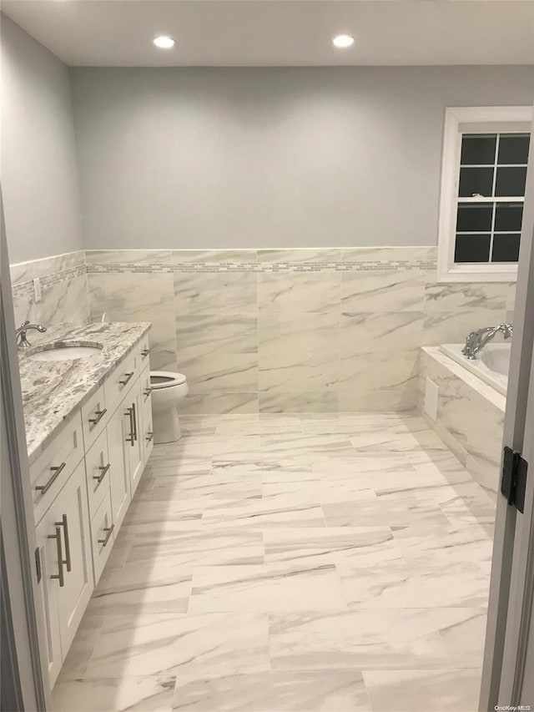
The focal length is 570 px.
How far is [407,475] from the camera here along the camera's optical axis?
3418 mm

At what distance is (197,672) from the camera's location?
193 cm

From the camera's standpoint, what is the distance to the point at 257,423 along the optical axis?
4336mm

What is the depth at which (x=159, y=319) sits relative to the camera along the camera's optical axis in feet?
14.1

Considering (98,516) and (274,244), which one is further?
(274,244)

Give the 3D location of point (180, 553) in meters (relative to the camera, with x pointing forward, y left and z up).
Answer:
(2.62, 0.40, -0.91)

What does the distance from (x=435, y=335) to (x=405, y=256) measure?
25.8 inches

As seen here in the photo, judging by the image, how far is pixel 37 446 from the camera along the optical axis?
5.04 ft

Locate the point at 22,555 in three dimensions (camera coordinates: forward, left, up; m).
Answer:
(0.88, 0.38, -0.31)

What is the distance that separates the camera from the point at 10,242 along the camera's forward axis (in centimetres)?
295

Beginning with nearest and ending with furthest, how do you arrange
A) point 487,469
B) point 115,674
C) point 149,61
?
point 115,674, point 487,469, point 149,61

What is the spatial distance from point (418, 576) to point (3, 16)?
3.41 metres

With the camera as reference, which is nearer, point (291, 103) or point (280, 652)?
point (280, 652)

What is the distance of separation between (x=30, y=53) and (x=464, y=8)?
7.91ft

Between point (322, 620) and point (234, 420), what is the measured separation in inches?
92.3

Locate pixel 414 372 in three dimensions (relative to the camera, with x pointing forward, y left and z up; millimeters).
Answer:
(4438, -1147, -130)

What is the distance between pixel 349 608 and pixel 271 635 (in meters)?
0.34

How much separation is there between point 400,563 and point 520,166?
10.5 feet

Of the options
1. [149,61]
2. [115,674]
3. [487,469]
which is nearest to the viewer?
[115,674]

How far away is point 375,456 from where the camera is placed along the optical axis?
3.71 m

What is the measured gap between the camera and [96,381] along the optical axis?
7.27ft

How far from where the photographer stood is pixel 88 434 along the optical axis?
2.08 m

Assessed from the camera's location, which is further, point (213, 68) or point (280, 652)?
point (213, 68)
